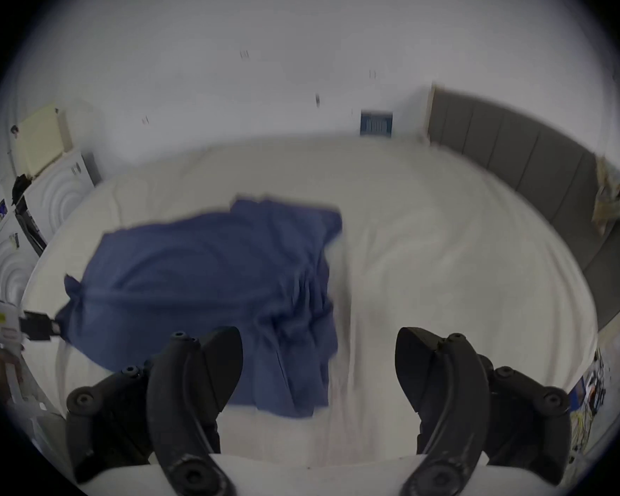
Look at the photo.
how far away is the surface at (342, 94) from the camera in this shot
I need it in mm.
Estimated at 777 mm.

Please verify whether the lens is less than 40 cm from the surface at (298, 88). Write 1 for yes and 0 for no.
0

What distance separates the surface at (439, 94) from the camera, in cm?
62.0 cm or so.

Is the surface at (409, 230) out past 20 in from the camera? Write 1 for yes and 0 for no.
0

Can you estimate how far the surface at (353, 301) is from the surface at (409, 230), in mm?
They're about 175 mm apart.

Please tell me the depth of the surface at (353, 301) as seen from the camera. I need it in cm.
Roughly 24.8 cm from the viewpoint.

